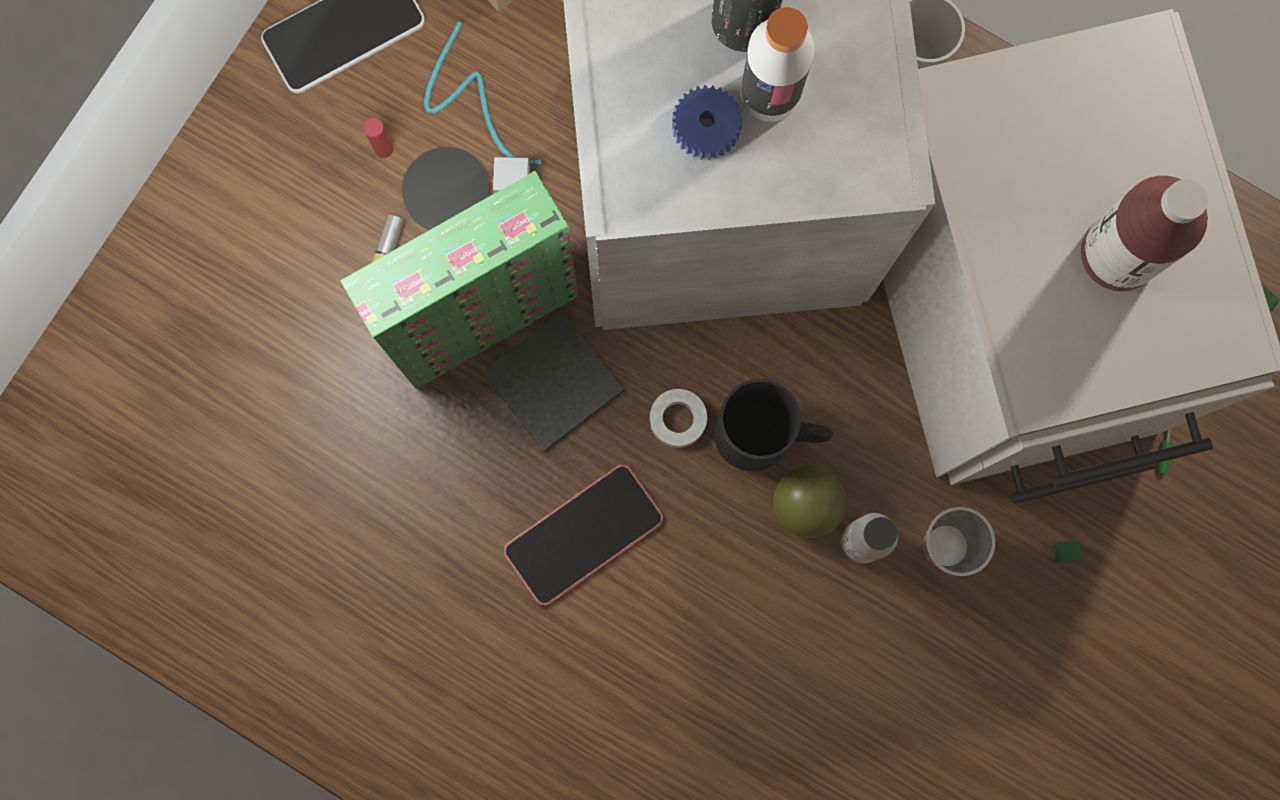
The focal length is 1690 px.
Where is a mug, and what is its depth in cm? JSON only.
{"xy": [761, 425], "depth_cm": 171.4}
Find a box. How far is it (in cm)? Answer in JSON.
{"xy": [468, 281], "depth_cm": 143.8}
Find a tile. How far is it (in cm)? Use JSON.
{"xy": [552, 381], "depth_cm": 171.4}
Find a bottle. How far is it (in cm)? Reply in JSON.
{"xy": [869, 538], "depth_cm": 157.3}
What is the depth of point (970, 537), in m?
1.684
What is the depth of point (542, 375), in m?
1.715
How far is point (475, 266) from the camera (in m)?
1.440
